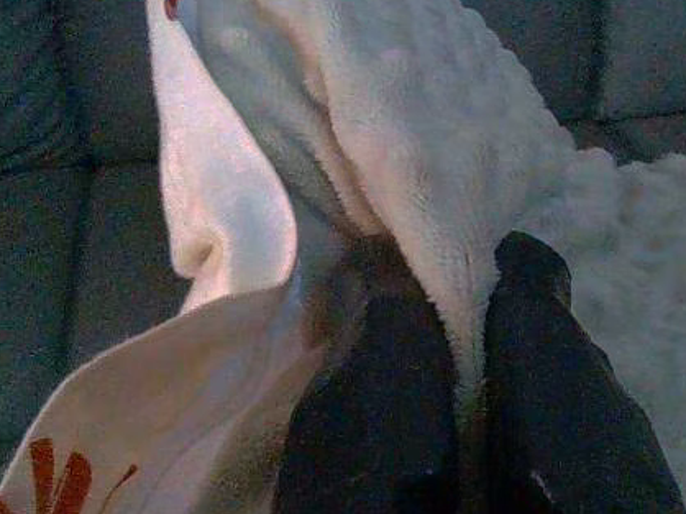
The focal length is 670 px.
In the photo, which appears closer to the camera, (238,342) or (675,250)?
(238,342)

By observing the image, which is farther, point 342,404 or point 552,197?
point 552,197

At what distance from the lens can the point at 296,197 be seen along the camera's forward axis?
0.329ft

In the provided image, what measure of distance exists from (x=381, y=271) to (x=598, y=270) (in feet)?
0.152

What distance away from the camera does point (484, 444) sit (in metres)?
0.070

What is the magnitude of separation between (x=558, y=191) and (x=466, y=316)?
0.169 feet

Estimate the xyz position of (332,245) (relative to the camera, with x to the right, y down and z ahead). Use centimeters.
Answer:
(-0.1, -0.2, 9.7)

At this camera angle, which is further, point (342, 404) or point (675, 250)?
point (675, 250)

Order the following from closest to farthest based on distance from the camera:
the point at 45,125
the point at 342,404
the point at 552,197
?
1. the point at 342,404
2. the point at 552,197
3. the point at 45,125

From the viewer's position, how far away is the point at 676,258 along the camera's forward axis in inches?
4.61

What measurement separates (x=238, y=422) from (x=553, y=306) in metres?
0.041

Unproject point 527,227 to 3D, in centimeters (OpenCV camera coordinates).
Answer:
(3.0, -0.5, 10.7)

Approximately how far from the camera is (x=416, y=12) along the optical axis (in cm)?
12.7

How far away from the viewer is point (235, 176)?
0.102 m

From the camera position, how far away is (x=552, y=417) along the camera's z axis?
0.201ft

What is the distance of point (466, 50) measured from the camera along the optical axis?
0.418 feet

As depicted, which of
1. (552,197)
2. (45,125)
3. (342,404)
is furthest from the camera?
(45,125)

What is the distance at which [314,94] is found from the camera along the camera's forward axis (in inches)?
4.17

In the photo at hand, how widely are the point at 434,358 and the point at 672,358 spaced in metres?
0.051

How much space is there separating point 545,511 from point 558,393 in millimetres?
11

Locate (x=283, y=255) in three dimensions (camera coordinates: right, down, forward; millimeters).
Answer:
(-8, 0, 94)

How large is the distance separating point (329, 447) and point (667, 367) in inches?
2.37

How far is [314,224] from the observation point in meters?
0.098
